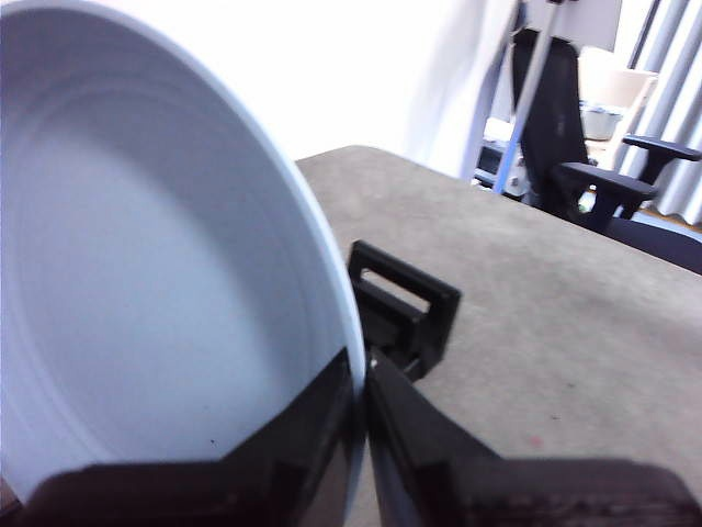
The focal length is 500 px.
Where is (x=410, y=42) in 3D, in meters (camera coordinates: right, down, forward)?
(0.103, -0.446, 1.003)

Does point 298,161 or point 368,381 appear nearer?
point 368,381

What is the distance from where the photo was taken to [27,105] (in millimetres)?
153

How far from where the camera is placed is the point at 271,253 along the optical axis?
14.3 centimetres

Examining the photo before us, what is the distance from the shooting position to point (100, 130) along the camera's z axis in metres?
0.152

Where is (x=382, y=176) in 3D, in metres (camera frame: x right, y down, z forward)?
(0.039, -0.153, 0.864)

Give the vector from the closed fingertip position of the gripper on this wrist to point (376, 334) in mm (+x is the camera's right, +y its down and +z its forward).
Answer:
(15, 35, 333)

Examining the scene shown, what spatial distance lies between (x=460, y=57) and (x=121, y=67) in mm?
1186

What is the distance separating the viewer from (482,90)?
137.8cm

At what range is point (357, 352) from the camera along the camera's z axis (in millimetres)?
116

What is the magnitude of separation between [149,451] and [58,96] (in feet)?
0.399

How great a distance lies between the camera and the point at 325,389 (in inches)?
4.15

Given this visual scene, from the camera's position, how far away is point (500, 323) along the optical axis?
1.783ft

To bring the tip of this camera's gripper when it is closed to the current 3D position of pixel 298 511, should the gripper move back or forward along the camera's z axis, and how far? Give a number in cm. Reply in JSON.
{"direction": "back", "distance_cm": 5.5}

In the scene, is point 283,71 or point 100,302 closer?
point 100,302

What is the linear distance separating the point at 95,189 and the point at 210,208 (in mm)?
42

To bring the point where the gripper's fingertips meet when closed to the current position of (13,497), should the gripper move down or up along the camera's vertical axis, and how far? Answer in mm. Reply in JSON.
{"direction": "down", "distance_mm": 108}

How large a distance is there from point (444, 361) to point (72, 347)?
35.6 cm

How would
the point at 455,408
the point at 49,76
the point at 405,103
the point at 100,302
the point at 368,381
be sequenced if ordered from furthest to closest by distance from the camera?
the point at 405,103
the point at 455,408
the point at 100,302
the point at 49,76
the point at 368,381

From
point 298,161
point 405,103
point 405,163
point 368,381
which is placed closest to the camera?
point 368,381

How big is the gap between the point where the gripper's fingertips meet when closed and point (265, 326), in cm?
4.4

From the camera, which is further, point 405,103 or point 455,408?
point 405,103

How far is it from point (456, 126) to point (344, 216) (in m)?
0.763

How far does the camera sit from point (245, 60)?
27.60 inches

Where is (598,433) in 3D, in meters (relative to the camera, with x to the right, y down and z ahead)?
(0.204, 0.144, 0.427)

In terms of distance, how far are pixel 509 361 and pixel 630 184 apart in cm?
91.5

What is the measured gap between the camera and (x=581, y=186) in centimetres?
133.0
